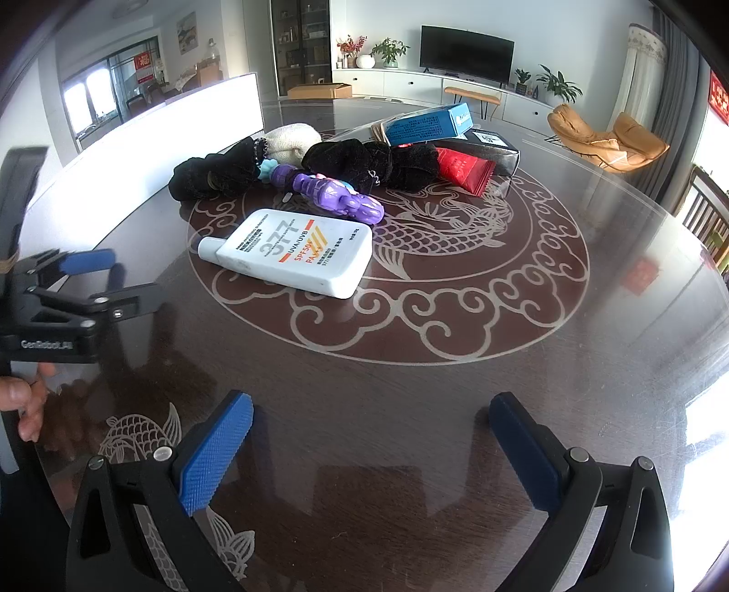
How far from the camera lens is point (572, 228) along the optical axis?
20.6 centimetres

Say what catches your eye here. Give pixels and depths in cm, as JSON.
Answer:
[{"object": "white sunscreen bottle", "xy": [292, 257], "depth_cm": 14.6}, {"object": "black box", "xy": [492, 148], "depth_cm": 23.0}, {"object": "purple toy", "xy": [328, 194], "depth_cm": 16.3}, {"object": "red packet", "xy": [465, 171], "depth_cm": 21.1}, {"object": "blue-and-white box", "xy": [428, 123], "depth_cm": 17.0}]

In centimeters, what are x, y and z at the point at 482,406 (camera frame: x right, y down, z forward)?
(5.2, 4.4, 11.8)

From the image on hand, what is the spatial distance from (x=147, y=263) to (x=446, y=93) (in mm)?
2831

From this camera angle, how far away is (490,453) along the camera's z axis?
0.104 m

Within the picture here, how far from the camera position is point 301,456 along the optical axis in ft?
0.347

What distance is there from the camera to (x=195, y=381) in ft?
0.406

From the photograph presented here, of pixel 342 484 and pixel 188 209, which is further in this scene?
pixel 188 209

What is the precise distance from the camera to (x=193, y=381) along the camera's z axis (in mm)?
124

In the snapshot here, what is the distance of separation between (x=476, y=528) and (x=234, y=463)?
10.8cm

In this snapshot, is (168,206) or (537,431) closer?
(537,431)

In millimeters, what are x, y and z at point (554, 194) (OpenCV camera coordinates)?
(206, -133, 245)

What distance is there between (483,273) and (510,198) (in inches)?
4.76

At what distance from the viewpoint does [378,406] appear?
120 mm

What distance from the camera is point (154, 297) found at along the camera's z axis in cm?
15.2

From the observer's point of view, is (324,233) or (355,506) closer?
(355,506)

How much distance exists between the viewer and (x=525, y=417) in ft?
0.287

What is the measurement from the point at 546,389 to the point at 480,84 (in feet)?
9.145
